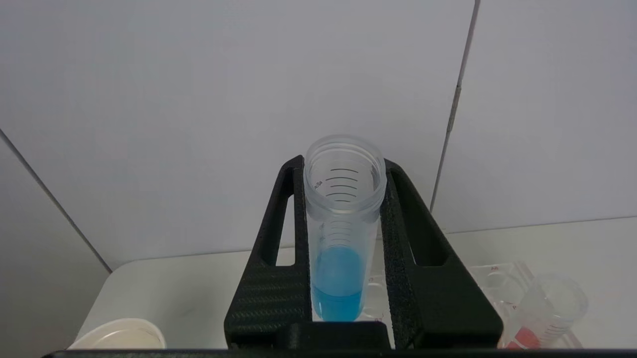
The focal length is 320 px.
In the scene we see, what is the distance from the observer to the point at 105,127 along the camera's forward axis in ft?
0.964

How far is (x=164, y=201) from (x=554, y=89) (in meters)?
0.404

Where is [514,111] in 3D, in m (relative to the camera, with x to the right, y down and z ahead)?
(0.188, -0.062, 0.301)

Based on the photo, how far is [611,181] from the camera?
1.214 ft

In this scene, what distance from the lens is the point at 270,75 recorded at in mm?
270

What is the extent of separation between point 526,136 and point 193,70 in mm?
323

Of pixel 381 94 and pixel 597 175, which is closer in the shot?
pixel 381 94

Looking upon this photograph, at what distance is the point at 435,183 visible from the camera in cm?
35.4

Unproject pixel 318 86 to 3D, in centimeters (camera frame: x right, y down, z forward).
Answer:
(0.3, -7.8, 27.8)

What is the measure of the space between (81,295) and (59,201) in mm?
206

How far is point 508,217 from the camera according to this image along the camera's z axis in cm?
40.0

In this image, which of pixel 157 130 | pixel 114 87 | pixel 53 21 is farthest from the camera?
pixel 157 130

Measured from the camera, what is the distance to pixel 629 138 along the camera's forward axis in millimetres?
329

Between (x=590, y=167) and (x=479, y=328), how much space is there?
401mm

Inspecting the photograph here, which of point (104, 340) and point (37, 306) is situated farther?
point (37, 306)

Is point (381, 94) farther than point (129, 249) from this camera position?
No

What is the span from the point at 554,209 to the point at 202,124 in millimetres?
424

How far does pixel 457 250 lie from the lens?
396 mm

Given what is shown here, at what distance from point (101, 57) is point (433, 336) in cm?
30.1

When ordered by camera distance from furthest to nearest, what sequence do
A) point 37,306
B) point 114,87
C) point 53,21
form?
1. point 37,306
2. point 114,87
3. point 53,21

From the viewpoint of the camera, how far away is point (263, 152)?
1.051ft

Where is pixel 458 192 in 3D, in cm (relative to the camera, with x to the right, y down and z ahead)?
(16.3, 1.8, 36.5)

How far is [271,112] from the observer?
11.50 inches
